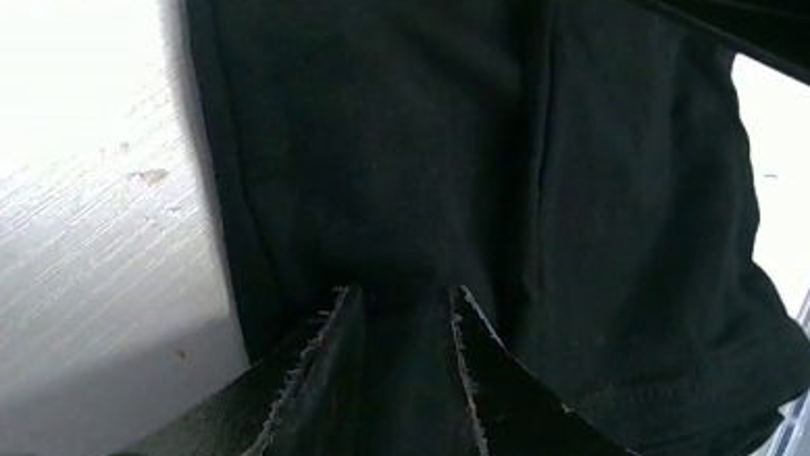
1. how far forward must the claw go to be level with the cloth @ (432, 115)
roughly 2.6 cm
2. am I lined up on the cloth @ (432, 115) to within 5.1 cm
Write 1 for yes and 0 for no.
1
